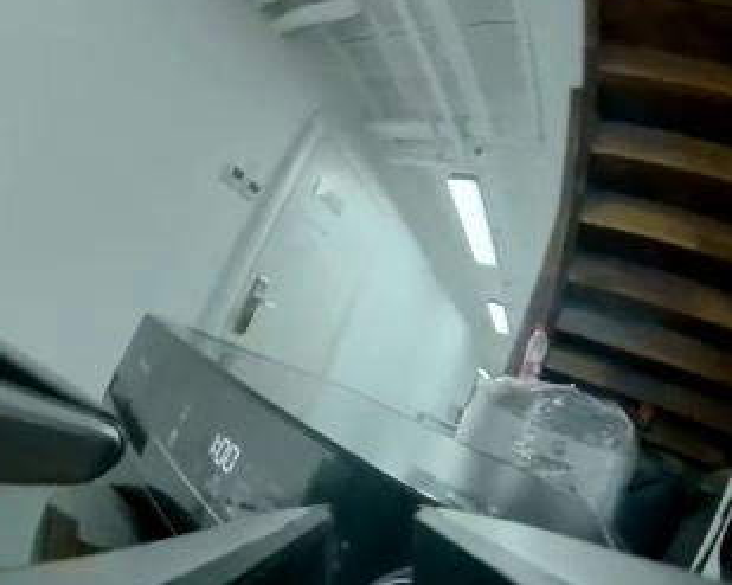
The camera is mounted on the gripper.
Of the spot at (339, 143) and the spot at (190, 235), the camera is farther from the spot at (339, 143).
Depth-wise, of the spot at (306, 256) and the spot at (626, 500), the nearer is the spot at (626, 500).
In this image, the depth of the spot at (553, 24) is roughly 116.3 cm.
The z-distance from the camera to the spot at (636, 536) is 111.0 cm.
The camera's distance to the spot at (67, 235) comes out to 107.8 cm.
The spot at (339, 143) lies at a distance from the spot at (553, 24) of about 130.3 cm.
